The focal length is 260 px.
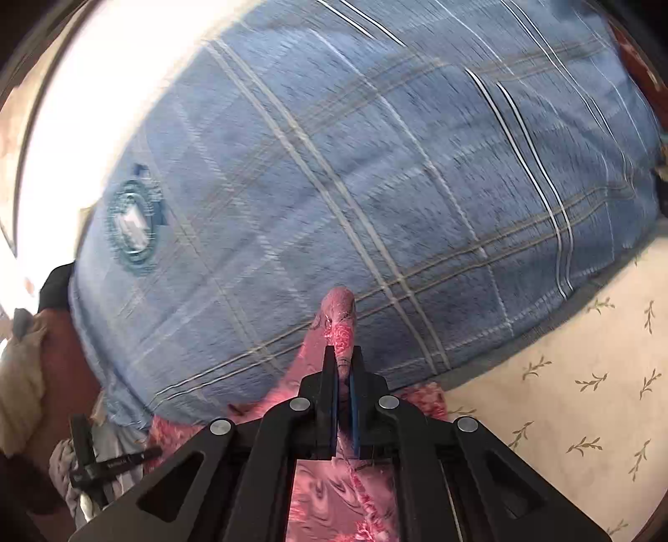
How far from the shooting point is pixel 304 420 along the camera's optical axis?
0.231ft

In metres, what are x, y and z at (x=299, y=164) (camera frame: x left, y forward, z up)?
(0.029, 0.182, 0.092)

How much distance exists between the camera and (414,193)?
0.17 meters

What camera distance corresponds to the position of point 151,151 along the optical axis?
20.1 cm

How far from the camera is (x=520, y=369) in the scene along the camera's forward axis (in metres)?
0.14

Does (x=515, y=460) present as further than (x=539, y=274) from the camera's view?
No

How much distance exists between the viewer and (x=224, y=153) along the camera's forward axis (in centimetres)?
19.0

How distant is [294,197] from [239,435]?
0.563ft

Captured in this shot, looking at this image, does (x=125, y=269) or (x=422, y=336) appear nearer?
(x=422, y=336)

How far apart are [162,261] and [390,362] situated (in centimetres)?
26.8

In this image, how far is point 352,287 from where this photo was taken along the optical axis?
20.7cm

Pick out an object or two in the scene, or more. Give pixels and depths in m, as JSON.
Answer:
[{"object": "round teal badge", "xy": [132, 225], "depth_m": 0.236}, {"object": "large blue plaid cloth", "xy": [355, 186], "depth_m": 0.180}]

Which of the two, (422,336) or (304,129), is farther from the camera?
(422,336)

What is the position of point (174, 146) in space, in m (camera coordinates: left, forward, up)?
(0.168, 0.196, 0.141)

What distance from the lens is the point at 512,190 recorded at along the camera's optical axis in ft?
0.50

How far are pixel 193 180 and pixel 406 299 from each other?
0.23m

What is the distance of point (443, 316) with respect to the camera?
20.1 centimetres

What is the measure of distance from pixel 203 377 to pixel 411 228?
0.30 metres
